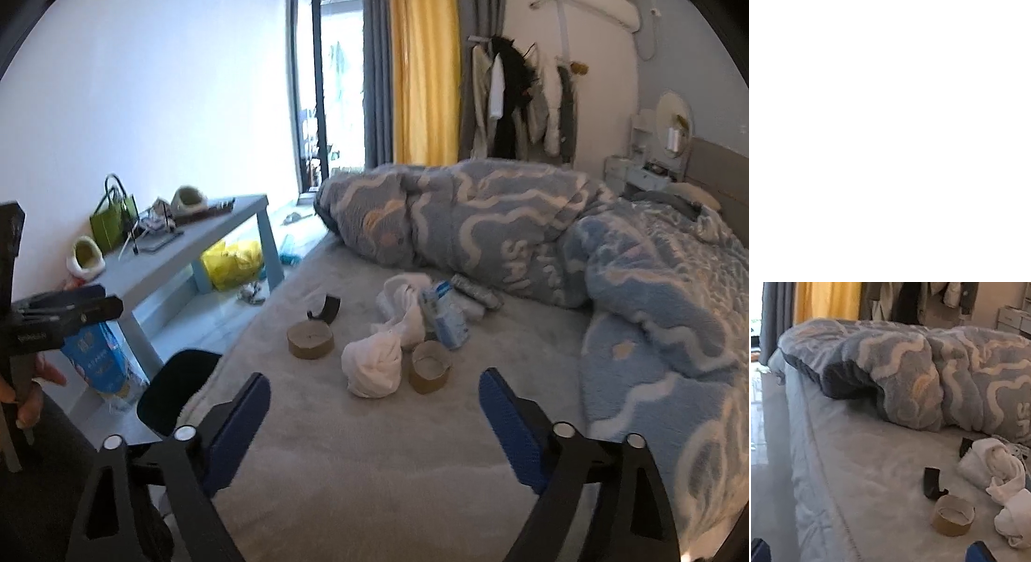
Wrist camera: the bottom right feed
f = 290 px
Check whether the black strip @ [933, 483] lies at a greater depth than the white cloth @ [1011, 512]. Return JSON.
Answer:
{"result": true}
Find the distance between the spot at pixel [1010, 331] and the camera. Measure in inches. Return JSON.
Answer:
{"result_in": 93.8}
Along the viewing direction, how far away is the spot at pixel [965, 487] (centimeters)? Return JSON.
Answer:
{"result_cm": 37.7}
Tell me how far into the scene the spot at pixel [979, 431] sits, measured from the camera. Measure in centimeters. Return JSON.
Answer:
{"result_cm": 55.7}
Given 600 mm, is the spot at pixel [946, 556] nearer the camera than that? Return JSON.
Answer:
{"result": true}
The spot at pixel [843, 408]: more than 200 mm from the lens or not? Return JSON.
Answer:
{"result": true}
